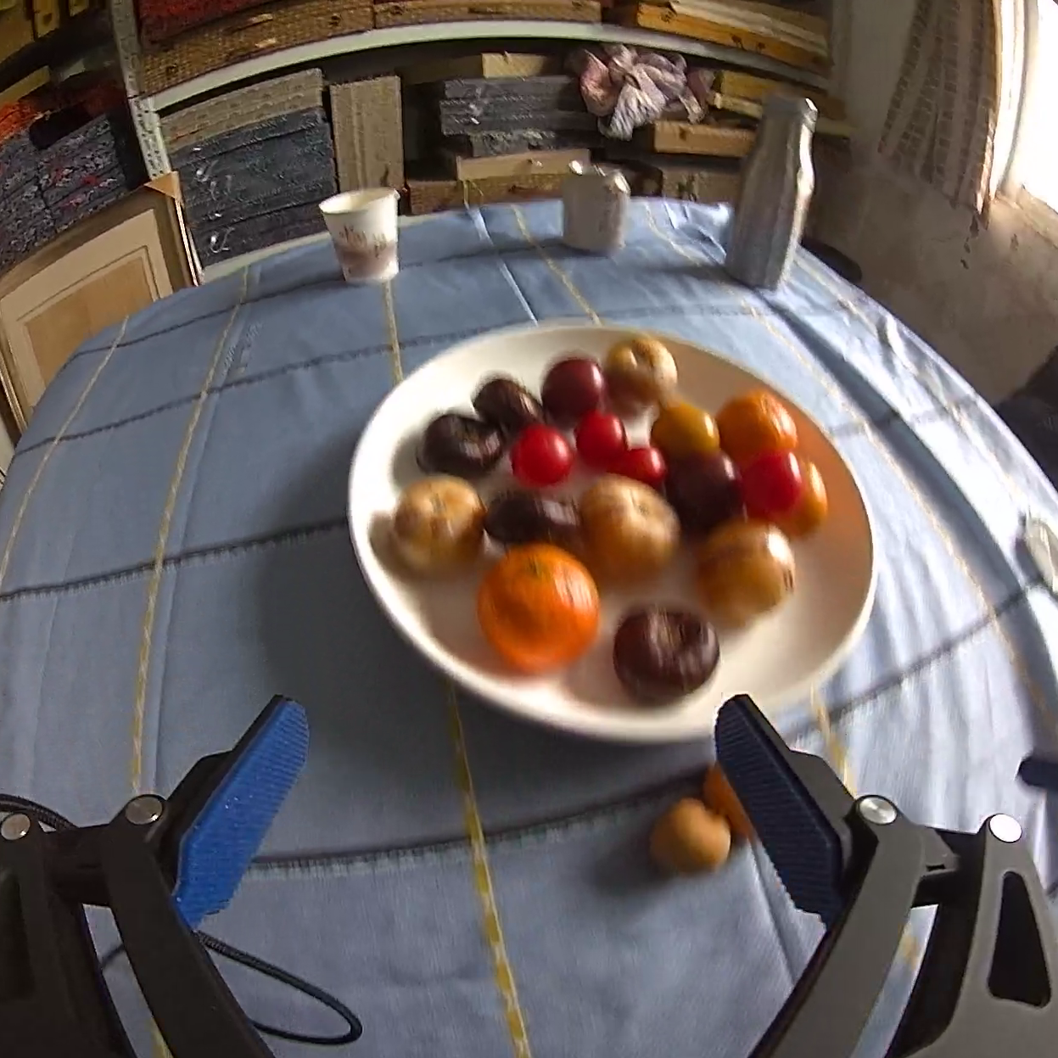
### Tell me the width of the larger orange-yellow fruit at (539, 599) in the real world. Answer in meters.
0.05 meters

### Which is closer to where the photo was taken from, the paper cup or the larger orange-yellow fruit at (539, 599)?
the larger orange-yellow fruit

